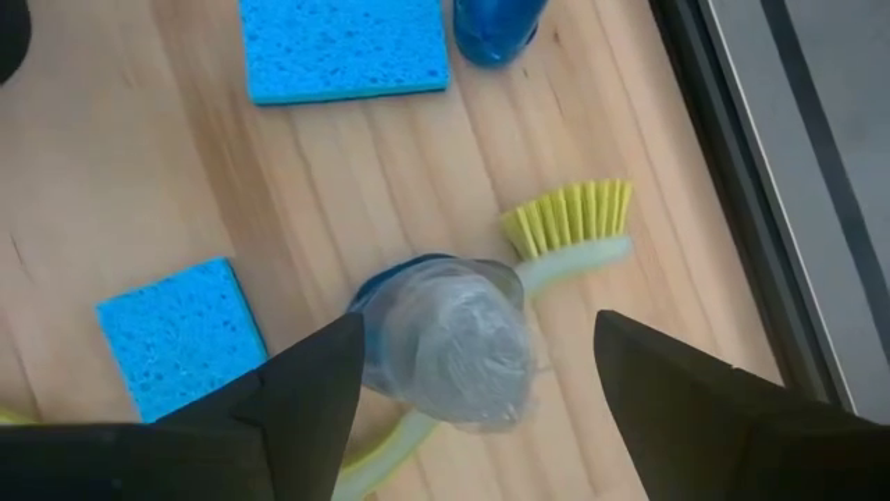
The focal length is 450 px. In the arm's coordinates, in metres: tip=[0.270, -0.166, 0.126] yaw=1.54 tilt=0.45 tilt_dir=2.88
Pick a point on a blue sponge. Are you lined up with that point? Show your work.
Blue sponge: at (177, 324)
Where the gripper would land: (484, 329)
Offset right in the picture ≈ -0.126 m
Offset up in the picture ≈ -0.008 m
Picture right, in the arm's axes = (cos(yaw), sin(yaw)) = (cos(1.54), sin(1.54)) = (0.031, 1.000)
Picture up, in the arm's axes = (-sin(yaw), cos(yaw)) = (-1.000, 0.031)
Move = offset right · picture right + offset up · picture up = -0.126 · (0.031, 1.000) + (-0.008) · (-1.000, 0.031) = (0.004, -0.126) m
New position = tip + move = (0.270, -0.166) + (0.004, -0.126) = (0.274, -0.292) m
Length of the move = √(0.004² + (-0.126)²) = 0.126 m
Lined up (within 0.02 m)? 0.126 ≥ 0.02, so no
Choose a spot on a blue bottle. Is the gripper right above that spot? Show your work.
Blue bottle: at (495, 22)
Where the gripper would land: (484, 329)
Offset right in the picture ≈ 0.025 m
Offset up in the picture ≈ 0.136 m
Picture right, in the arm's axes = (cos(yaw), sin(yaw)) = (cos(1.54), sin(1.54)) = (0.031, 1.000)
Picture up, in the arm's axes = (-sin(yaw), cos(yaw)) = (-1.000, 0.031)
Move = offset right · picture right + offset up · picture up = 0.025 · (0.031, 1.000) + 0.136 · (-1.000, 0.031) = (-0.135, 0.029) m
New position = tip + move = (0.270, -0.166) + (-0.135, 0.029) = (0.135, -0.137) m
Length of the move = √((-0.135)² + 0.029²) = 0.138 m
Lined up (within 0.02 m)? 0.138 ≥ 0.02, so no
